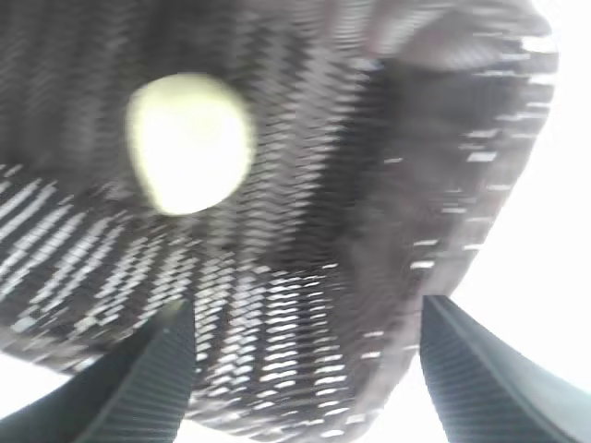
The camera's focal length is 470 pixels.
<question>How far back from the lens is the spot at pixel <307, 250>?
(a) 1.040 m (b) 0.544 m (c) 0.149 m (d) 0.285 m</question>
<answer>(d) 0.285 m</answer>
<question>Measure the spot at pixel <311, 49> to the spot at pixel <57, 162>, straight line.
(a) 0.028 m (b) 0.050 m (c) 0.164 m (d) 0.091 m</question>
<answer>(c) 0.164 m</answer>
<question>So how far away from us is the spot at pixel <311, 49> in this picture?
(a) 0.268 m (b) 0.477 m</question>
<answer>(a) 0.268 m</answer>
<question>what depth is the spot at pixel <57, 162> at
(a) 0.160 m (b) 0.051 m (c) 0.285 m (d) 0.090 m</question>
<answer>(c) 0.285 m</answer>
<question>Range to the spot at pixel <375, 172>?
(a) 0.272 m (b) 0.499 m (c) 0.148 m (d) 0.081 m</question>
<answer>(a) 0.272 m</answer>
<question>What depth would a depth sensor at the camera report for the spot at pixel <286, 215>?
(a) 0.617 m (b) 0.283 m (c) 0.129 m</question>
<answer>(b) 0.283 m</answer>
